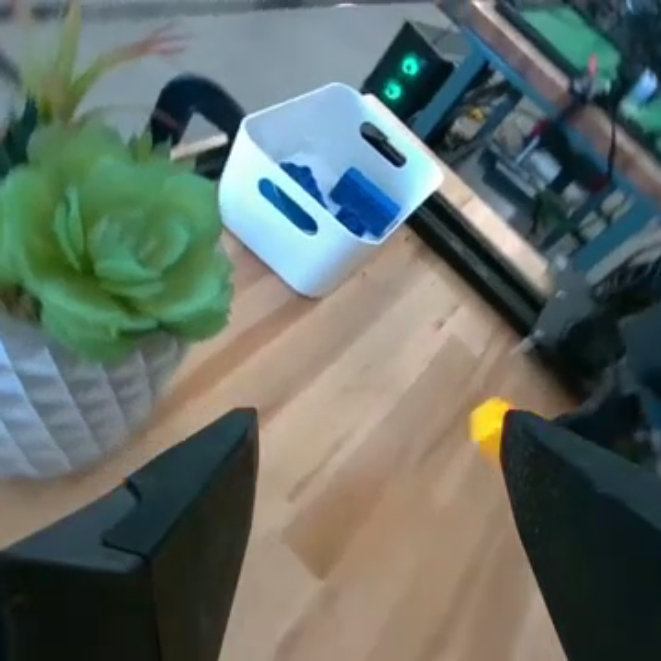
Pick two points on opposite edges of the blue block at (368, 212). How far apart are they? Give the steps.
Actual size ≈ 6.5 cm
Edge pixels: (336, 183), (386, 229)
Apparent size = √((386 - 336)² + (229 - 183)²) = 68 px
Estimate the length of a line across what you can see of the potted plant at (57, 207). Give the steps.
Actual size ≈ 19.2 cm
Edge pixels: (57, 43), (57, 474)
Apparent size = 474 - 43 = 431 px
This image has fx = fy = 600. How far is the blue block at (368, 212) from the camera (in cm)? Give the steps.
Depth = focal length × actual size / apparent size = 600 × 6.5 / 68 = 57.4 cm
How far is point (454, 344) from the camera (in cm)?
56.4
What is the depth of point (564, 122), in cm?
148.2
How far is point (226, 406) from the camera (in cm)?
38.8
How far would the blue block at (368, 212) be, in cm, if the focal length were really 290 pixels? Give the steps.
Depth = focal length × actual size / apparent size = 290 × 6.5 / 68 = 27.7 cm
